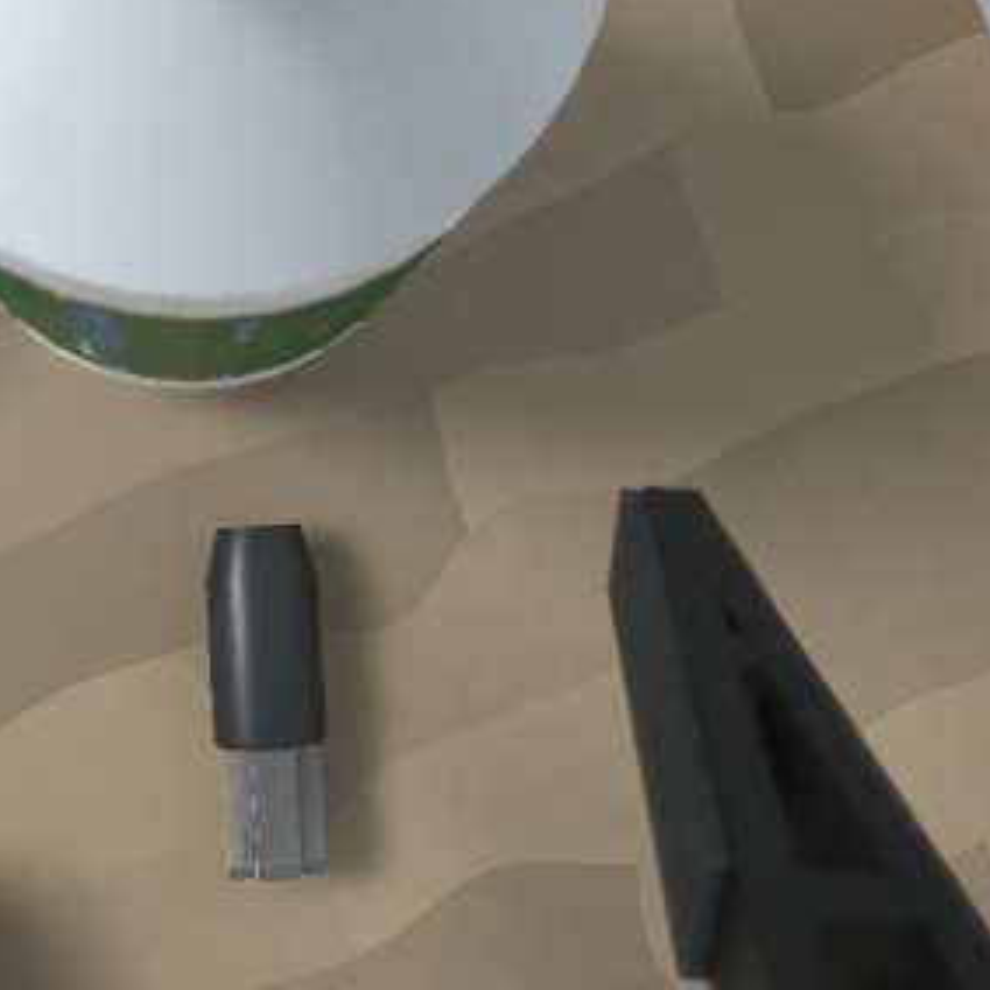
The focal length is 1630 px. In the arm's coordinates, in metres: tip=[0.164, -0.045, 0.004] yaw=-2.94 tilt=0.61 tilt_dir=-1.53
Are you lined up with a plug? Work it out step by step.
Plug: pixel (267, 701)
Where the gripper would land if it went straight down: (202, 517)
Gap right in the picture ≈ 0.009 m
Gap up in the picture ≈ -0.021 m
Picture right, in the arm's axes = (cos(yaw), sin(yaw)) = (cos(-2.94), sin(-2.94)) = (-0.980, -0.200)
Picture up, in the arm's axes = (-sin(yaw), cos(yaw)) = (0.200, -0.980)
Move = gap right * picture right + gap up * picture up = 0.009 * (-0.980, -0.200) + (-0.021) * (0.200, -0.980) = (-0.013, 0.019) m
New position = tip + move = (0.164, -0.045) + (-0.013, 0.019) = (0.151, -0.026) m
Length of the move = sqrt((-0.013)^2 + 0.019^2) = 0.023 m
Lined up (within 0.02 m)? 0.023 >= 0.02, so no
